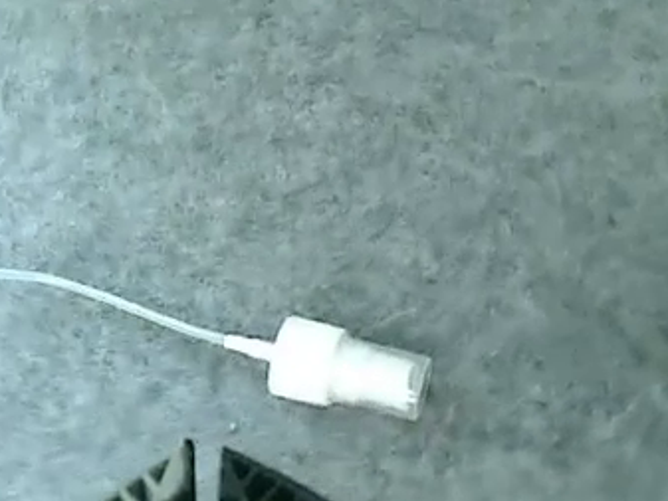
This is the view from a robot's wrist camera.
What's the depth to the carpet at 550,40, in mm? Answer: 262
Check if the spot at pixel 506,492 is closer to camera than the spot at pixel 58,262. Yes or no? Answer: yes
distance camera the spot at pixel 14,468
[mm] Answer: 268
Give the 3D distance separating the carpet at 550,40 and the spot at pixel 498,197. [mm] Answer: 47
Where along the depth axis is the spot at pixel 133,300, counting from the camera, in mm? Answer: 273
Report the depth value at the spot at pixel 498,197. [mm] Answer: 255
camera to the spot at pixel 403,22 distance pls
[mm] Answer: 272
depth of the spot at pixel 415,129
[mm] Answer: 264
